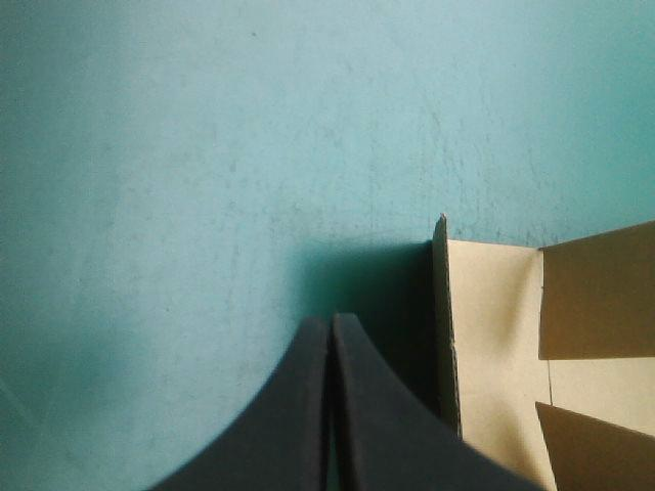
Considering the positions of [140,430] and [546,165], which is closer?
[140,430]

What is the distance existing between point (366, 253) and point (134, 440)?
15.9 centimetres

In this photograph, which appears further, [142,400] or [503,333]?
[503,333]

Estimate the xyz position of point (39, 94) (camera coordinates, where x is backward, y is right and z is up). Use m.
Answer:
(-0.235, -0.131, 0.058)

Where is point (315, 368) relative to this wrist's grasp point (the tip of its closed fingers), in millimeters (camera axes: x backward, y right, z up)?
(29, -3, 5)

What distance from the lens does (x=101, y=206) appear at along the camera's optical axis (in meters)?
0.238

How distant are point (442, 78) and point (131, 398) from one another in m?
0.297

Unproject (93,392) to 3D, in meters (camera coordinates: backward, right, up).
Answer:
(-0.221, -0.100, -0.075)

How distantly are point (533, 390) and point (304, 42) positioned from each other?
0.930ft

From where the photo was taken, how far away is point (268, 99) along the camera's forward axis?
0.298 metres

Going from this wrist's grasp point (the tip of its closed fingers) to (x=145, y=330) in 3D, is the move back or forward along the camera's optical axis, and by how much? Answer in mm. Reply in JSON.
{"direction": "forward", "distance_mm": 117}

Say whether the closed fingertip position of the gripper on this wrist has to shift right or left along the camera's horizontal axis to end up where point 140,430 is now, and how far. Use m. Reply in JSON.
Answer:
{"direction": "left", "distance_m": 0.083}

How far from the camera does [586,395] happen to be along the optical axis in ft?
1.257

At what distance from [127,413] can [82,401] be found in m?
0.020

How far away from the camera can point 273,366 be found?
0.868ft

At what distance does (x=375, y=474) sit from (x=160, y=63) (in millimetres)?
253

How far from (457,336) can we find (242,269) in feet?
0.505

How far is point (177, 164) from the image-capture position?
0.261m

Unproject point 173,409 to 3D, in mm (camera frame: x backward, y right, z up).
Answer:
(-236, -69, -88)

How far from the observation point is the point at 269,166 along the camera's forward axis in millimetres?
288

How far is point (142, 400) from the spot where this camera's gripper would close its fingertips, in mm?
147

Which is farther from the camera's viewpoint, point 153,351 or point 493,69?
point 493,69

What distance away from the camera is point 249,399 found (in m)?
0.255

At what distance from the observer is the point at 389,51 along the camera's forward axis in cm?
35.7

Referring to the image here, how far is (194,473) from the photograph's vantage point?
6.2cm
